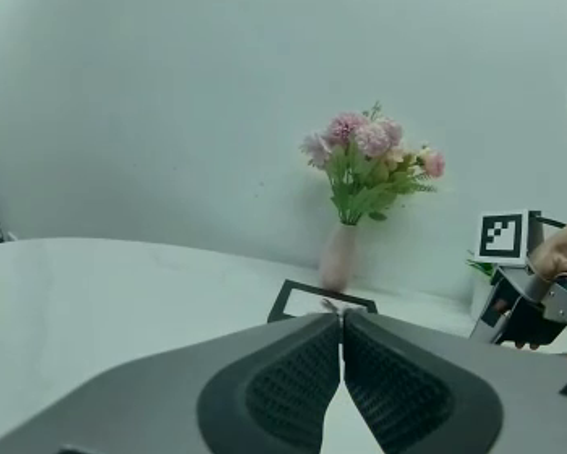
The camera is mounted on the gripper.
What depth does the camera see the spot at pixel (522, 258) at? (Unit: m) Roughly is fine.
Roughly 0.18 metres.
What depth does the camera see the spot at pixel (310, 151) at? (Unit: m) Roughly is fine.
Roughly 0.35 metres.
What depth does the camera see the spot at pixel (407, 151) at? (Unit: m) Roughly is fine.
Roughly 0.35 metres.
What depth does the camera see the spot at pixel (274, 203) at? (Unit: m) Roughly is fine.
Roughly 0.51 metres.
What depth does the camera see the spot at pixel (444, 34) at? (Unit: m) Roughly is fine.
Roughly 0.37 metres.
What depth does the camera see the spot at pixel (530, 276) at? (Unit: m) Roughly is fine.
Roughly 0.17 metres.
